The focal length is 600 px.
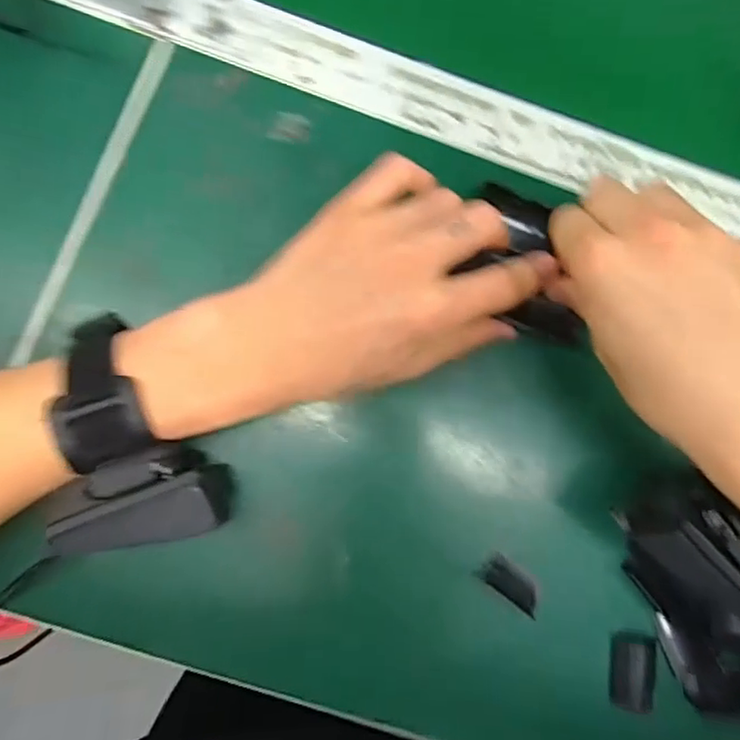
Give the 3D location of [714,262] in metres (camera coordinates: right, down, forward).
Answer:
(0.139, -0.044, 0.226)

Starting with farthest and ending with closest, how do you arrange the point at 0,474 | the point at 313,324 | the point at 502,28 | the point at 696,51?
the point at 502,28
the point at 696,51
the point at 0,474
the point at 313,324

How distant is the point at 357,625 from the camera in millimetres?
355

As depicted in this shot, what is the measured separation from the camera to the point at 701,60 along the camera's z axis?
41.9 centimetres

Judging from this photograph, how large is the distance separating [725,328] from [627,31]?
334mm

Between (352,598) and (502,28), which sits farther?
(502,28)

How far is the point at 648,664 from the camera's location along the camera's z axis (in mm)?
321

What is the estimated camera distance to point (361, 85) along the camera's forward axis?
1.093 feet

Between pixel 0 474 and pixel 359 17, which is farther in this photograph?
pixel 359 17

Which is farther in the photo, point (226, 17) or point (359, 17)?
point (359, 17)

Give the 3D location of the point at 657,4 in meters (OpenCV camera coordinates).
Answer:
(0.218, -0.277, 0.409)

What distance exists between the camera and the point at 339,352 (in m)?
0.257

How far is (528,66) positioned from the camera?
18.69 inches

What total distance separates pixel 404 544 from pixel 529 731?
11.1 centimetres

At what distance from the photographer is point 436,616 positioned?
0.354m

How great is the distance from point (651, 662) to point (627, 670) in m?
0.014

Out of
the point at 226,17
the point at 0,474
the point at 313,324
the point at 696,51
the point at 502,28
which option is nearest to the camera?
the point at 313,324

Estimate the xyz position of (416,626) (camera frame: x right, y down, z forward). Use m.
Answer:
(0.028, 0.140, 0.354)

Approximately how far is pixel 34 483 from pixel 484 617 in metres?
0.239

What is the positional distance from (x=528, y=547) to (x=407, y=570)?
0.071 metres

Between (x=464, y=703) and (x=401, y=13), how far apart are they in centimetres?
49.6

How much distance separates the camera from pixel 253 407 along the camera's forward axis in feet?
0.886

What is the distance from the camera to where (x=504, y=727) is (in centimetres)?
33.1
